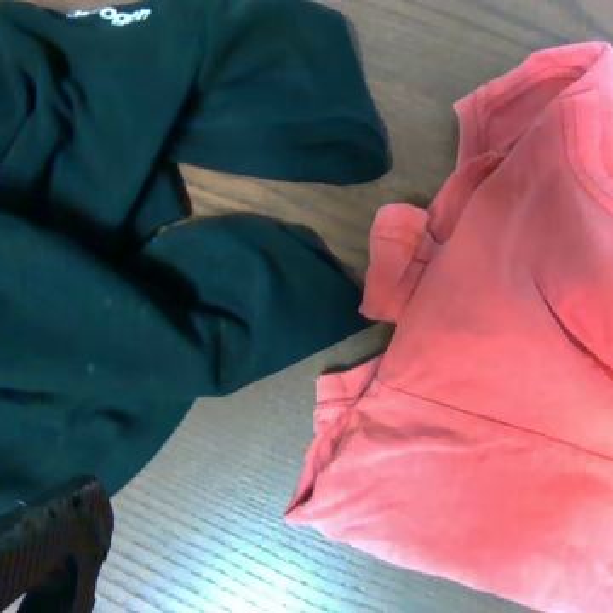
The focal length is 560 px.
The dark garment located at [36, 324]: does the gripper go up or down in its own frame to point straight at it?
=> down
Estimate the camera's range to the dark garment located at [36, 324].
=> 25.5 cm
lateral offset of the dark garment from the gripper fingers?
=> left: 15.5 cm
